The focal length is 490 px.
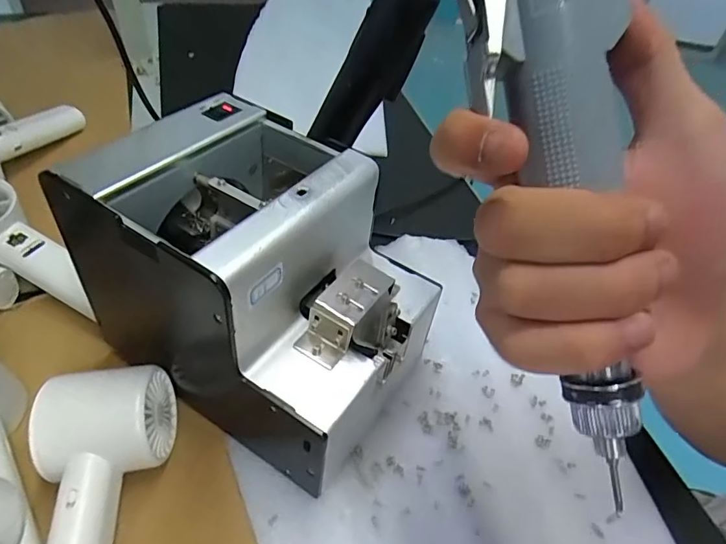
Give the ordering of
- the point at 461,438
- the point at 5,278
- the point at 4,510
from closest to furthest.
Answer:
the point at 4,510 < the point at 461,438 < the point at 5,278

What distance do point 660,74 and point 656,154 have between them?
0.026 metres

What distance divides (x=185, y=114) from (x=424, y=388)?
0.232 m

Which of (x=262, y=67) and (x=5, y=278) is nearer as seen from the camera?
(x=5, y=278)

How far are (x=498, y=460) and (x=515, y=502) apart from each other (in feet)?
0.086

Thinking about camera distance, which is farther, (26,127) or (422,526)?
(26,127)

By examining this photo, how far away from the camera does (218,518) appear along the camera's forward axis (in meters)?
0.261

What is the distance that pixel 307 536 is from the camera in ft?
0.869

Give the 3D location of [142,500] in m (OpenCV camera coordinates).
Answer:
(-0.118, 0.123, 0.265)

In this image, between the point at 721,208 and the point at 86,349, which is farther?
the point at 86,349

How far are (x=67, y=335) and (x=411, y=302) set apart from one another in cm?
24.5

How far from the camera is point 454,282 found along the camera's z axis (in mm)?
402

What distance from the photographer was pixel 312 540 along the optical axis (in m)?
0.263

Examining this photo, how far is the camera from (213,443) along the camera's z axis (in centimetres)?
29.2

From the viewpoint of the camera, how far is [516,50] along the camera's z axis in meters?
0.152

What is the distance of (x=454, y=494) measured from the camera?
0.290 meters

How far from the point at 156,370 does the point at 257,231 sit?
0.118m

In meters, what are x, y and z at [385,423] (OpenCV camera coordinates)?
(0.014, 0.097, 0.316)

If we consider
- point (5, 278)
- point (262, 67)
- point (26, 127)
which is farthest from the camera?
point (262, 67)

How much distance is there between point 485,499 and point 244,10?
2.456 ft

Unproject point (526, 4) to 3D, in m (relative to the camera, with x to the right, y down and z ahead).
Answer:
(0.050, -0.083, 0.151)

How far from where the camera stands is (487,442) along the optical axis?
0.313 metres

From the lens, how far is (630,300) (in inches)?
5.62
